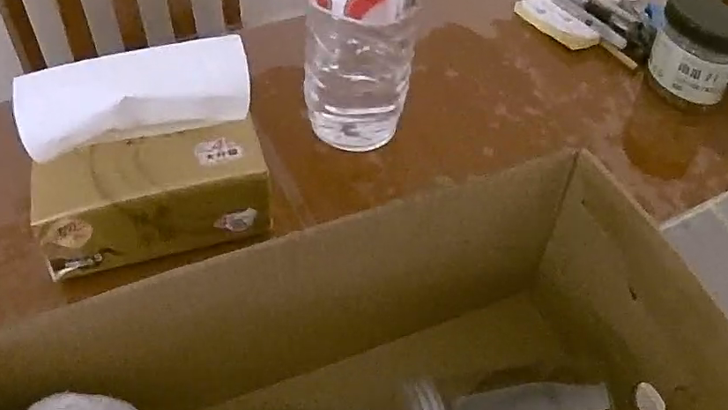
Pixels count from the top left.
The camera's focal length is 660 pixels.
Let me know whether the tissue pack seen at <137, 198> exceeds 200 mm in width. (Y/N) N
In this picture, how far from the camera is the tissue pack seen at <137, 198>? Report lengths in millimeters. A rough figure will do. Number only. 339
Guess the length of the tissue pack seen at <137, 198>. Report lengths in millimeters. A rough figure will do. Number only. 129
